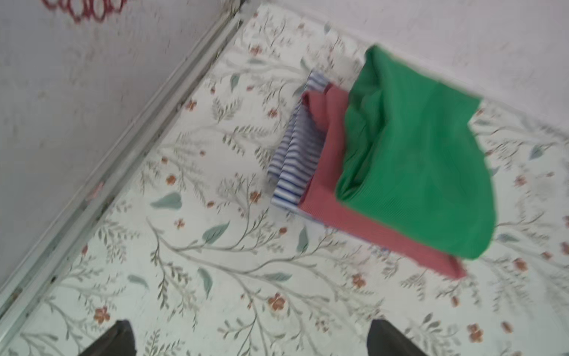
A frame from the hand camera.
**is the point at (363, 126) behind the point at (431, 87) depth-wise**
No

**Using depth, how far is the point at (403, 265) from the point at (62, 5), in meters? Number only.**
0.398

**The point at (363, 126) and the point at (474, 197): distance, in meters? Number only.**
0.107

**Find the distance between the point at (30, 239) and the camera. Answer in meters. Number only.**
0.229

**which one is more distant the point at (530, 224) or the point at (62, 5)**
point at (530, 224)

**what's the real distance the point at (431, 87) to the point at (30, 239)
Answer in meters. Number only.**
0.441

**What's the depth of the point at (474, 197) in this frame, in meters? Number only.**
0.228

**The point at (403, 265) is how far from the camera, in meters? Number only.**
0.283

